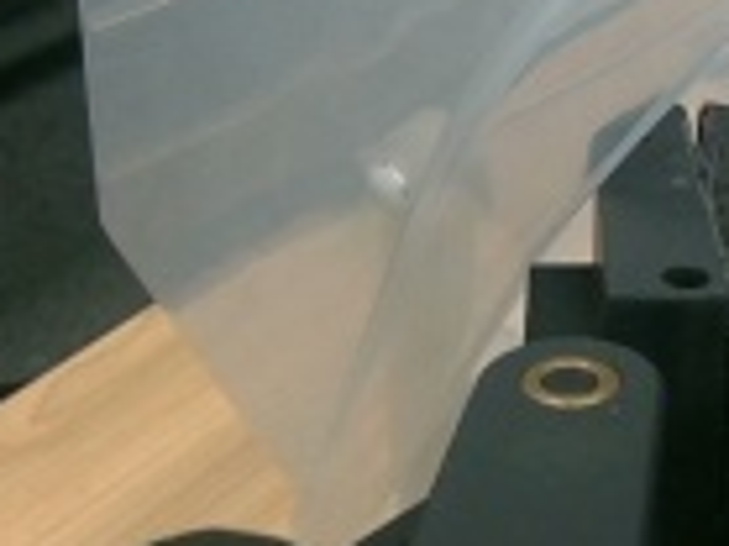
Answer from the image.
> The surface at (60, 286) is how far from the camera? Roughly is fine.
1.5 m
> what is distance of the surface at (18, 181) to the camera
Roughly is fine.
1.6 m
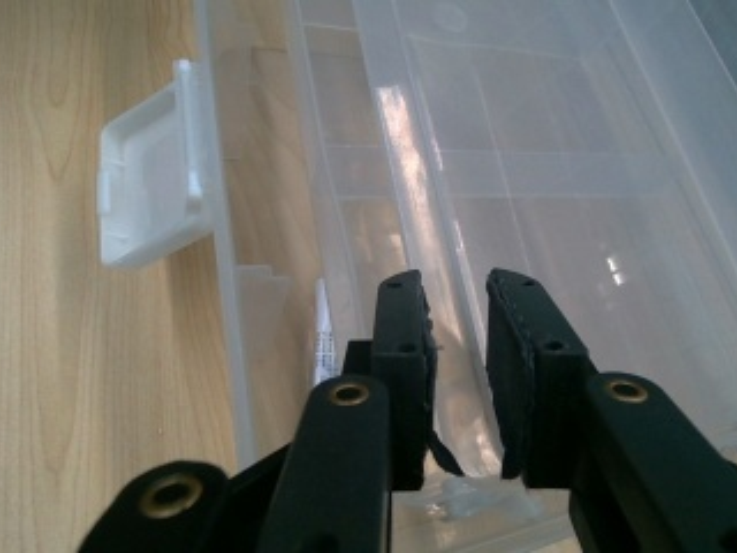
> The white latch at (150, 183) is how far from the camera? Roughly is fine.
0.2 m
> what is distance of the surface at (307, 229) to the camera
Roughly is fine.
0.3 m
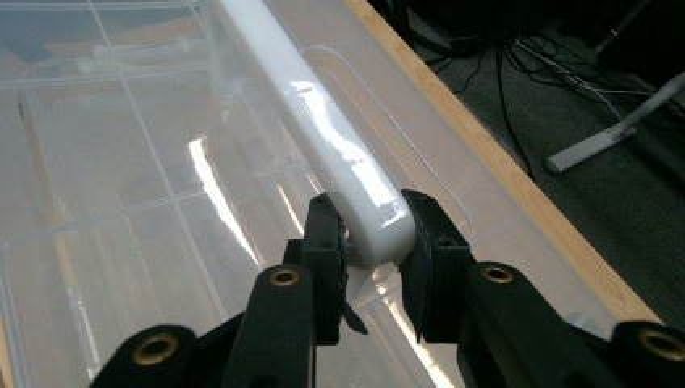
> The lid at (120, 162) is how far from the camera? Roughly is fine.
0.3 m
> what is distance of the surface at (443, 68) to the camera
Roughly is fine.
1.5 m
